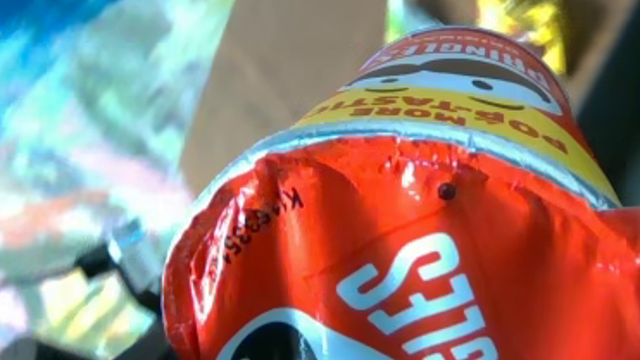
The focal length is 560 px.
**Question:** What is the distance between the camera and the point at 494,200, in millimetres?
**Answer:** 65 mm

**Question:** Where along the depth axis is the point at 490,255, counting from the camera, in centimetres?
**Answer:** 6.6 cm

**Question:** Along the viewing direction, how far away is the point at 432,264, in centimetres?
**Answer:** 6.7 cm

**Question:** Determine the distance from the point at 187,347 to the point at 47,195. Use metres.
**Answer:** 1.298 m

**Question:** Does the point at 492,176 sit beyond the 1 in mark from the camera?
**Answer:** yes

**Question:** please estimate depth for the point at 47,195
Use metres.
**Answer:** 1.259 m

